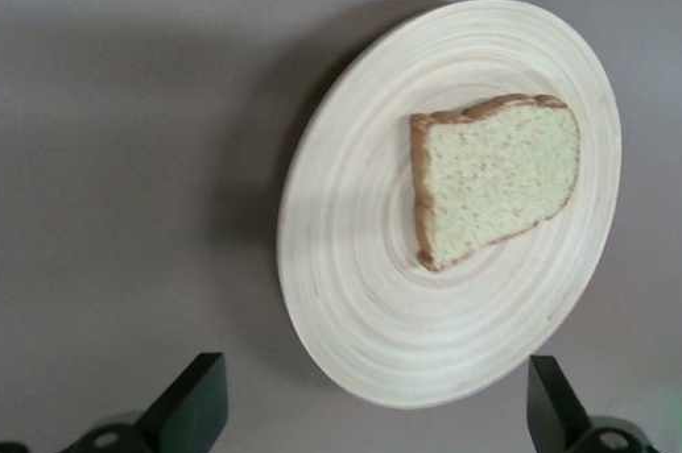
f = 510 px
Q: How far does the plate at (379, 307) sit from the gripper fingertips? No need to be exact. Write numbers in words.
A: twenty-one centimetres
